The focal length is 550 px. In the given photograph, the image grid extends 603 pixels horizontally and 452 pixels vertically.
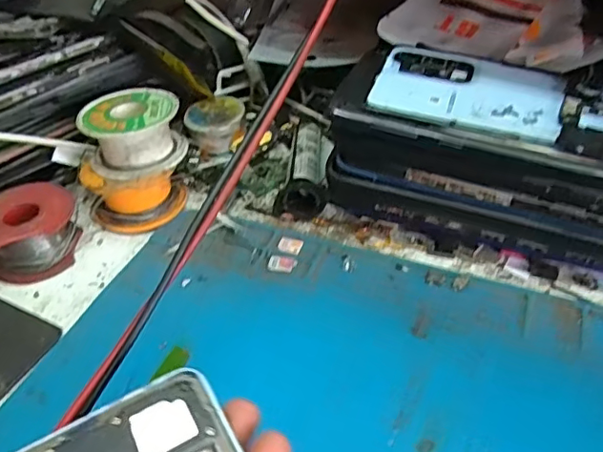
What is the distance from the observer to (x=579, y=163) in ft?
0.760

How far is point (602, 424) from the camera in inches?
8.40

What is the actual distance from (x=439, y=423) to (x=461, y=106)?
0.141m

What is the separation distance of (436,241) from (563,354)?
0.082 meters

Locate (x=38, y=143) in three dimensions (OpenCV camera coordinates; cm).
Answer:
(-15.3, -4.8, 32.2)

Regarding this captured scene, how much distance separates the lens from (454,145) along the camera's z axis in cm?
24.6

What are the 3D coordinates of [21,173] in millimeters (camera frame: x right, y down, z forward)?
(-162, -31, 319)

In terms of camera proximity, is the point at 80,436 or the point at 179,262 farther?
the point at 179,262

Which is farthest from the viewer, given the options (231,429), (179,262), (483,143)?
(483,143)

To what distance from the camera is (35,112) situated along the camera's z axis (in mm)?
329

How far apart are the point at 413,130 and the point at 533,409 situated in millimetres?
126

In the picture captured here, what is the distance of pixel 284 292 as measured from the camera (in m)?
0.272

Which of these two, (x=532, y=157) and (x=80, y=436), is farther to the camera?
(x=532, y=157)

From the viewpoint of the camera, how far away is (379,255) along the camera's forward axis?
28.8 cm

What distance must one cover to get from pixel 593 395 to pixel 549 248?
77 mm

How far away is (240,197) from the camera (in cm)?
32.9

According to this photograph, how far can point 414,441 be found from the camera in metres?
0.213

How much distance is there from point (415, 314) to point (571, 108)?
4.69 inches

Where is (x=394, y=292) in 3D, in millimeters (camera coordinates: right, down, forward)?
(45, 32, 267)

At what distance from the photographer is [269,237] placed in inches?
11.83

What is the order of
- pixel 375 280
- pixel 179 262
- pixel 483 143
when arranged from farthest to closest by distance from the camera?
pixel 375 280 → pixel 483 143 → pixel 179 262

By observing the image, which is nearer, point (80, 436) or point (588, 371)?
point (80, 436)

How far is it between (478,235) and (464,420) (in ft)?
0.339
